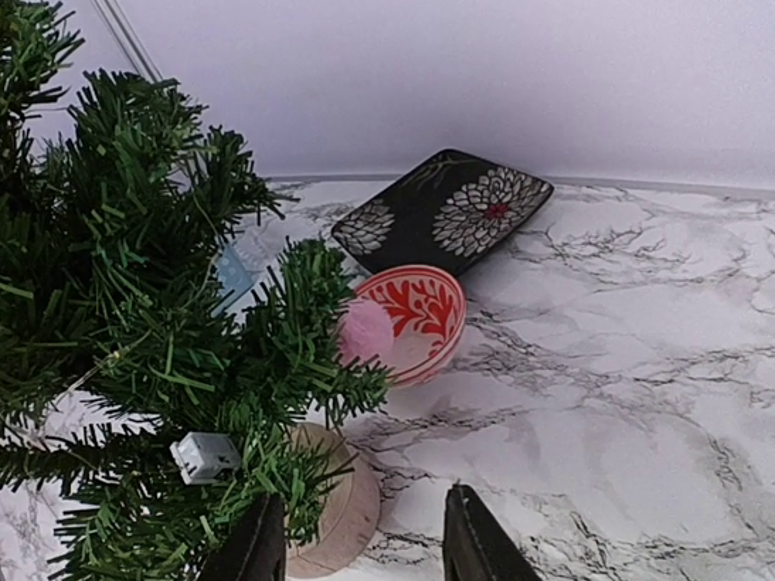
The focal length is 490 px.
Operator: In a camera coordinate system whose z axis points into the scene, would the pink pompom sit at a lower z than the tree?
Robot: No.
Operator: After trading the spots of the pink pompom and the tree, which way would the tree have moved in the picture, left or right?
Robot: Right.
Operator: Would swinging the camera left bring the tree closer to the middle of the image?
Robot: Yes.
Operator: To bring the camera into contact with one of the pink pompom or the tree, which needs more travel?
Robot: The pink pompom.
